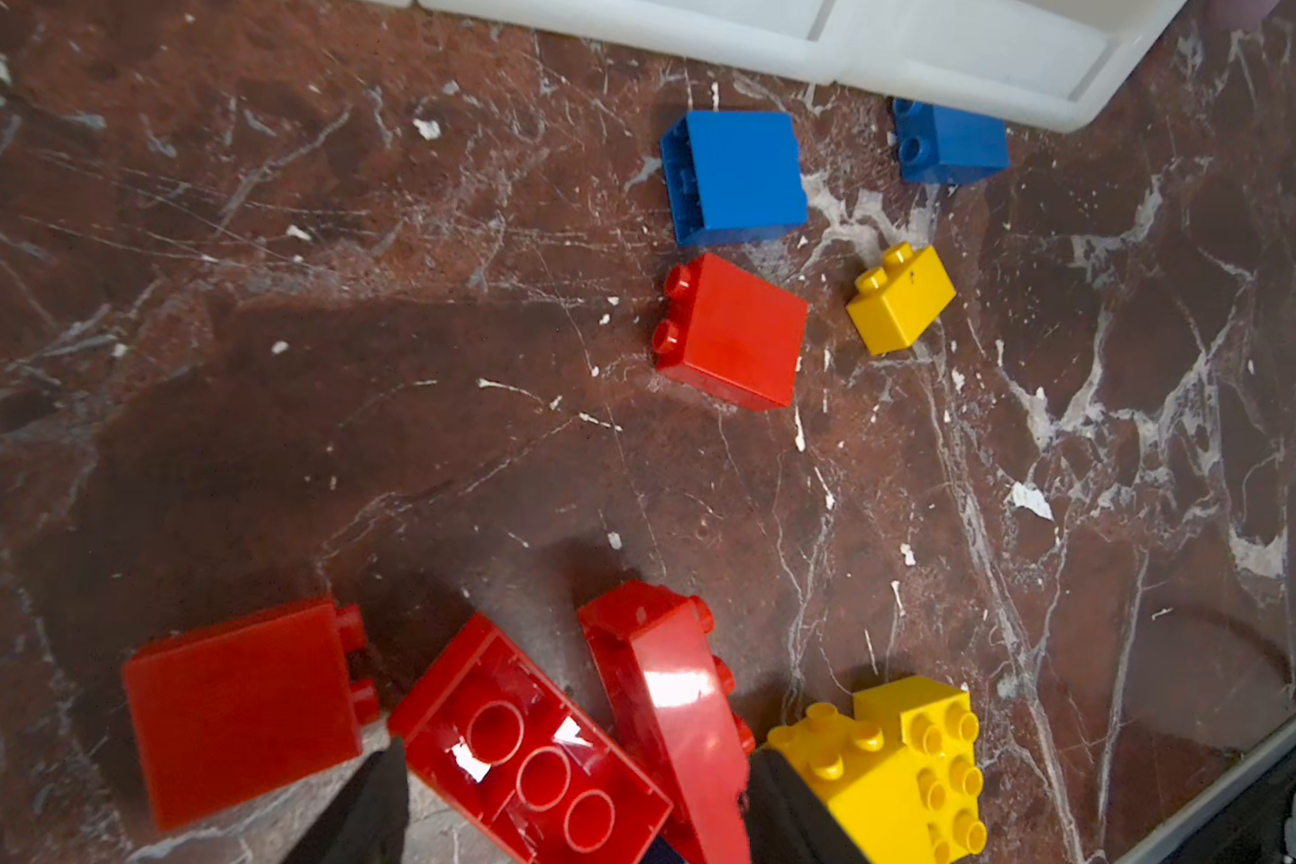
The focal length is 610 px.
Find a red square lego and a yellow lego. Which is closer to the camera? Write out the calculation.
Red square lego: pixel (725, 345), depth ≈ 17.2 cm
Yellow lego: pixel (906, 293), depth ≈ 20.1 cm
Compare the depths: 17.2 < 20.1
Answer: red square lego
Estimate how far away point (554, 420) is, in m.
0.17
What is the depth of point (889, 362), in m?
0.22
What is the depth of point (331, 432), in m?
0.14
